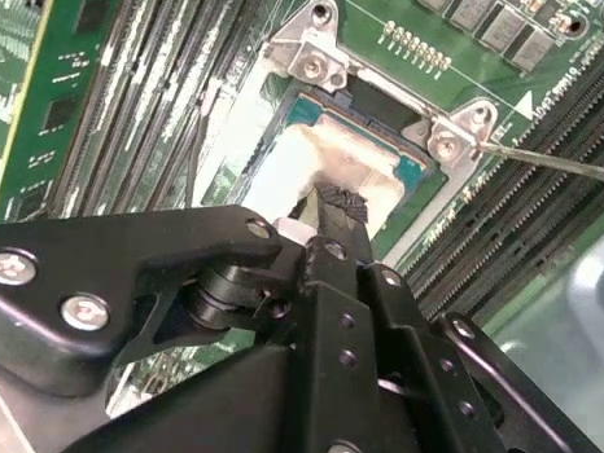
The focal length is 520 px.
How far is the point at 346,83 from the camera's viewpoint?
0.152 meters

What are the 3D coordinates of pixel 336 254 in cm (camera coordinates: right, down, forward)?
(0.8, 0.7, 12.4)

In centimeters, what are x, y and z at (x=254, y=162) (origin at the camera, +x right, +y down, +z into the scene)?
(-1.5, -2.0, 16.5)

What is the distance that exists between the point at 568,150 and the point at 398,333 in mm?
95

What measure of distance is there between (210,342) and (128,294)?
36 millimetres

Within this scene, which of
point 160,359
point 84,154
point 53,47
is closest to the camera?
point 53,47

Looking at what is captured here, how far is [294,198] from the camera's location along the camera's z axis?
6.49 inches

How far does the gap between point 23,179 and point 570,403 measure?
17.8 centimetres

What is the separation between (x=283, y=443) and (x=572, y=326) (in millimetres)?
141

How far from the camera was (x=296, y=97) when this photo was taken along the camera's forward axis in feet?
0.502

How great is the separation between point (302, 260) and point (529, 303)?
113 mm

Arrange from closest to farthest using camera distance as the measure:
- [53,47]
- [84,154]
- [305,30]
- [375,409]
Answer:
1. [375,409]
2. [53,47]
3. [305,30]
4. [84,154]

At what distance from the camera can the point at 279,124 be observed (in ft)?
0.515

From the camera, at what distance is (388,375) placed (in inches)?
3.92

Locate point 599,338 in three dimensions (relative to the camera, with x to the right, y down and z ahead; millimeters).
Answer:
(94, 35, 161)

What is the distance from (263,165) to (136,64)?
47mm

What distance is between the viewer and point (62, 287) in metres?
0.069

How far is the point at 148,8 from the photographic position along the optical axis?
0.143 metres

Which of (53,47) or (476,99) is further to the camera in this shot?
(476,99)

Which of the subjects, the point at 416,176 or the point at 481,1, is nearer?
the point at 481,1

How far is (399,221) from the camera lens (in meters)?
0.176

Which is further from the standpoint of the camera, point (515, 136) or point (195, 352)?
point (195, 352)

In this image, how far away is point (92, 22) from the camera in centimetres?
13.3
